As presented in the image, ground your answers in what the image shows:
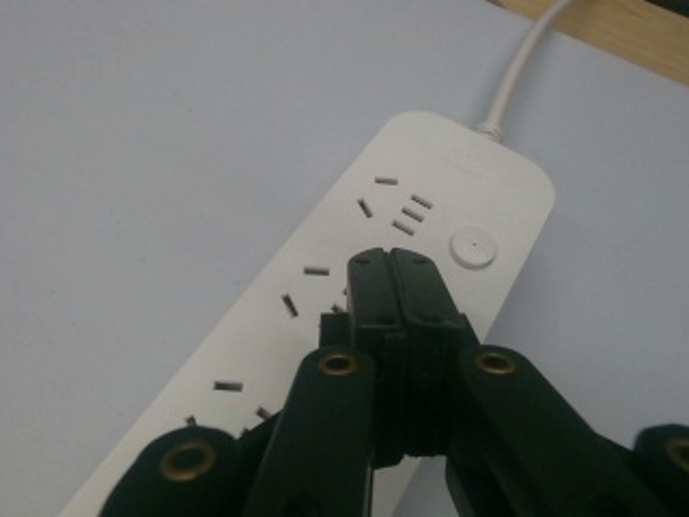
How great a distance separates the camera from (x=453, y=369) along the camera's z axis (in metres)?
0.073

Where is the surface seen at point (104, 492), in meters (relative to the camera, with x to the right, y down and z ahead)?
(-0.056, 0.055, 0.108)

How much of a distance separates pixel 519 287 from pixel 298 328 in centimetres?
9.3

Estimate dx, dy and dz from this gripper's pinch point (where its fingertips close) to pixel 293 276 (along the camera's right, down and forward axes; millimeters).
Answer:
(-22, -1, 31)

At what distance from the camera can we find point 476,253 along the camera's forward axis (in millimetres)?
151

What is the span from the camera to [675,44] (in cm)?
28.1

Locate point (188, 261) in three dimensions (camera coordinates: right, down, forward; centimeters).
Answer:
(-5.8, 0.1, 17.4)

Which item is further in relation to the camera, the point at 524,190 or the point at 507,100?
the point at 507,100

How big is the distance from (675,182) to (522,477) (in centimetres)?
21.4

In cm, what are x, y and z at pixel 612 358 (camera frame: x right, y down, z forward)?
(9.7, 3.6, 17.1)

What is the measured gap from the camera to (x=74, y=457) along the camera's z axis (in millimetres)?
141

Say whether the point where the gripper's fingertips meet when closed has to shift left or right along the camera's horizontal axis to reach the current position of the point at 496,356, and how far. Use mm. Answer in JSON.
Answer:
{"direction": "right", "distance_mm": 17}

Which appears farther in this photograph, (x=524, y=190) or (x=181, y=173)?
(x=181, y=173)

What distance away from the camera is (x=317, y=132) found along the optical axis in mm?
208

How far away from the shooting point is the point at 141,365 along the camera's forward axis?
155 mm

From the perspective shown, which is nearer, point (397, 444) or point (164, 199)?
point (397, 444)

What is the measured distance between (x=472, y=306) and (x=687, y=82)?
0.745 ft

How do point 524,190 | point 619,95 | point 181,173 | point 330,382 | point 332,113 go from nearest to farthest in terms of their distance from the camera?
point 330,382, point 524,190, point 181,173, point 332,113, point 619,95

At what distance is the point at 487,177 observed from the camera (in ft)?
0.550

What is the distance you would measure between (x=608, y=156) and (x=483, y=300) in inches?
4.81

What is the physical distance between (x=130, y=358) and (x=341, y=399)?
0.117 metres

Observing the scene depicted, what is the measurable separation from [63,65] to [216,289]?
14.2cm

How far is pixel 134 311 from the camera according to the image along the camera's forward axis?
0.164m

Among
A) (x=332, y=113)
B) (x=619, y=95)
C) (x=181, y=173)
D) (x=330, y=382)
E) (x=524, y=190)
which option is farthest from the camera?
(x=619, y=95)

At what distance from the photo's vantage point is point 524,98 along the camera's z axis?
0.230 meters

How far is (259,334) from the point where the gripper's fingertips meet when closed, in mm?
40

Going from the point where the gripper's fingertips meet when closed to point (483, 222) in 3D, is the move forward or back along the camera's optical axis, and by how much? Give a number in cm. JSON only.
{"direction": "forward", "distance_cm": 4.6}
